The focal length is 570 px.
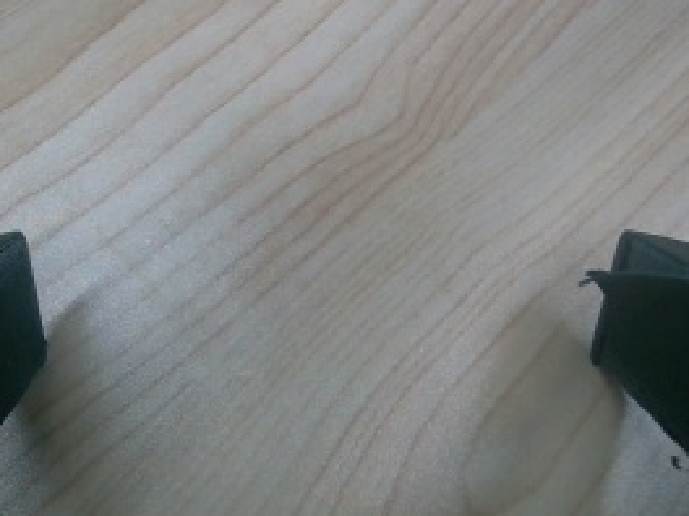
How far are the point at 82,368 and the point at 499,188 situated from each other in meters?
0.084

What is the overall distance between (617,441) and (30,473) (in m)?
0.095

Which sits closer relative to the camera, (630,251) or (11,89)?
(630,251)

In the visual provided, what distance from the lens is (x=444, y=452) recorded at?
93mm

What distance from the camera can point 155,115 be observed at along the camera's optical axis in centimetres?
11.2

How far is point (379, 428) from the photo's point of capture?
9.3cm

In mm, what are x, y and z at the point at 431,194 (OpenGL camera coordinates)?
(16, 12, -112)

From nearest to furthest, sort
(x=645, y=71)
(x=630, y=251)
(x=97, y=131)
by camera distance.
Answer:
(x=630, y=251)
(x=97, y=131)
(x=645, y=71)

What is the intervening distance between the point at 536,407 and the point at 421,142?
0.054m

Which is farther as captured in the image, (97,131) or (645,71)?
(645,71)

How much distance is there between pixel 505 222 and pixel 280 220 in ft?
0.139

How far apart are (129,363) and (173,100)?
55 millimetres

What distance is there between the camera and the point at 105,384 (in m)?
0.090

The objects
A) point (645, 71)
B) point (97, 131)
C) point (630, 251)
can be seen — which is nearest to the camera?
point (630, 251)

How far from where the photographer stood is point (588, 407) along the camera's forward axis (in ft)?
0.326

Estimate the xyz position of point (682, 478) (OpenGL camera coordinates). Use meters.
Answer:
(0.054, -0.035, -0.097)

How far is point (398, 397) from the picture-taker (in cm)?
9.6

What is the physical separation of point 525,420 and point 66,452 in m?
0.075

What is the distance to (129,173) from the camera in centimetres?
10.6

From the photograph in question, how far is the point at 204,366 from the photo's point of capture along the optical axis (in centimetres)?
9.4

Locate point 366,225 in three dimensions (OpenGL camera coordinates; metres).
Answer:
(0.004, 0.006, -0.108)

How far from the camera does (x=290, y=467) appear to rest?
0.089m

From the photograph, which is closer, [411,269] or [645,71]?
[411,269]
